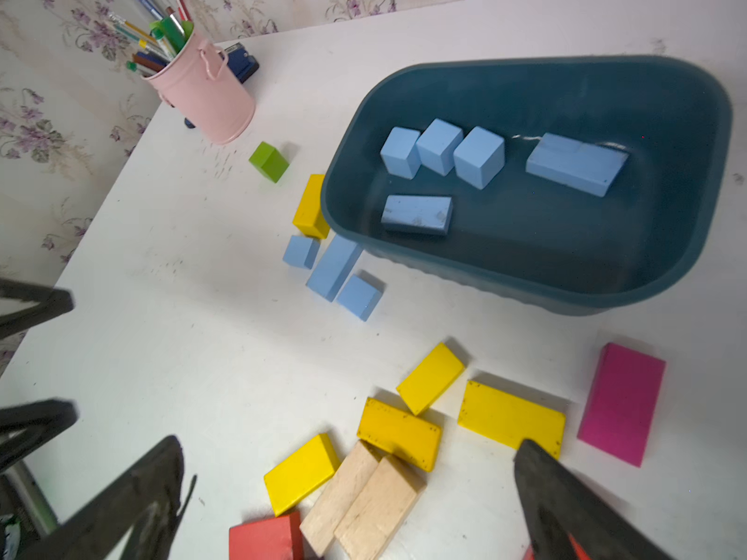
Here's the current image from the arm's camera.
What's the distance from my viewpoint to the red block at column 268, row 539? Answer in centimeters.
The depth is 24.2 centimeters.

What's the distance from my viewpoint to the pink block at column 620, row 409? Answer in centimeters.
The depth is 18.9 centimeters.

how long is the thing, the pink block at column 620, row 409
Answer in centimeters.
6.0 centimeters, roughly.

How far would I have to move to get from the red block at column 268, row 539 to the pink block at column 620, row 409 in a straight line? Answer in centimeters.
~25.8 centimeters

